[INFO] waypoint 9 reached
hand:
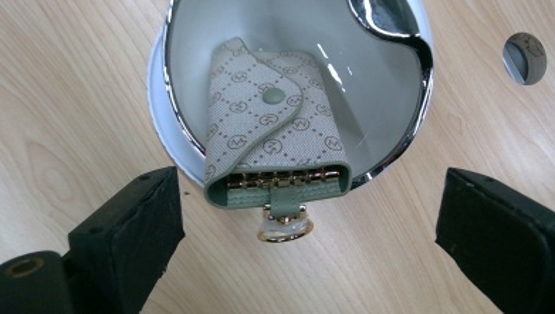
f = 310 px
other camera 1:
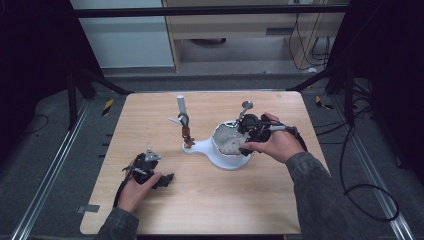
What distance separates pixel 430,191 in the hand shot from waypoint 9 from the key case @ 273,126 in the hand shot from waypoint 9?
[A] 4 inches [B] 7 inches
[B] 7 inches
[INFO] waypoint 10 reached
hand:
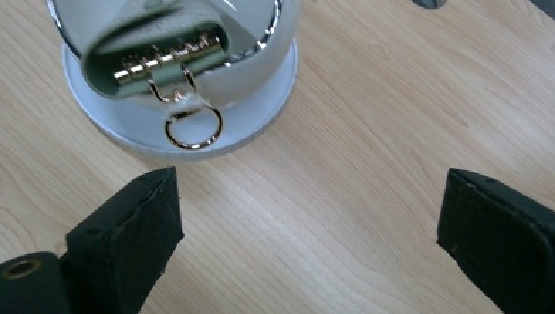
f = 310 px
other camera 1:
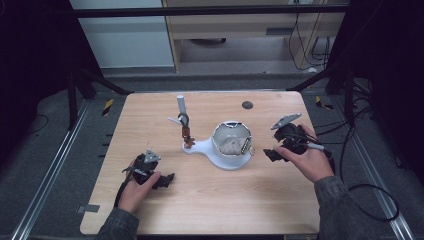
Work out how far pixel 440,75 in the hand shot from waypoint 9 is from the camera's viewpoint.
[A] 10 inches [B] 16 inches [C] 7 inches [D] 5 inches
[A] 10 inches
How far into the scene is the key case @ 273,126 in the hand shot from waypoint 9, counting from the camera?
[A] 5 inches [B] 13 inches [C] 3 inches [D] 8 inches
[A] 5 inches
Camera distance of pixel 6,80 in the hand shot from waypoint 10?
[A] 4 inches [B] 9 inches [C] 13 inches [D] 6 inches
[B] 9 inches
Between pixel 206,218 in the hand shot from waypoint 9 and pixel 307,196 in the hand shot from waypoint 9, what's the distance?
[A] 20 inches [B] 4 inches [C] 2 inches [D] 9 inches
[B] 4 inches
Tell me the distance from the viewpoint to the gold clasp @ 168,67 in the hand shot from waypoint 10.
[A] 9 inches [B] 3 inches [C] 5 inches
[C] 5 inches
